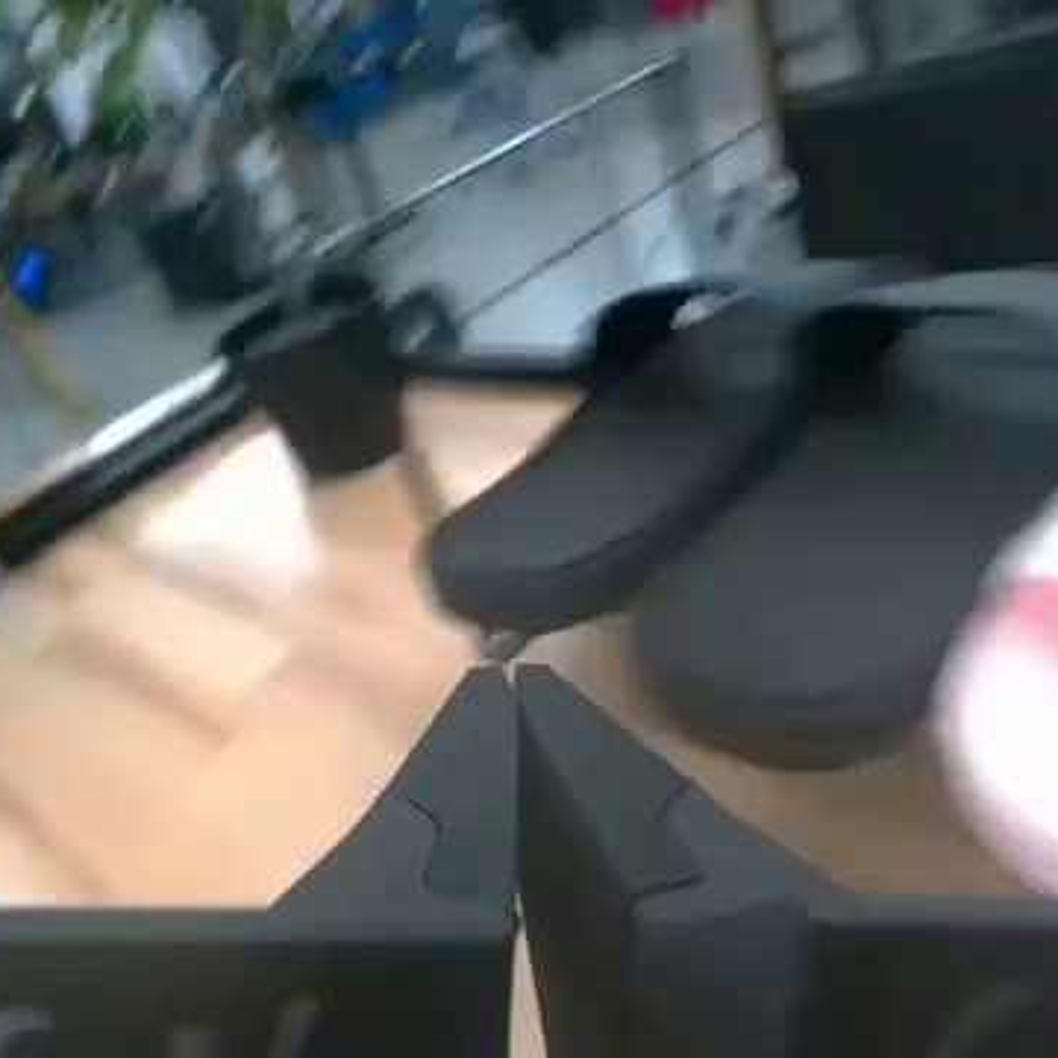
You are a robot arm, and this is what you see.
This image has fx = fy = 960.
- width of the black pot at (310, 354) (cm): 8.6
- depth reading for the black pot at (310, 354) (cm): 54.9
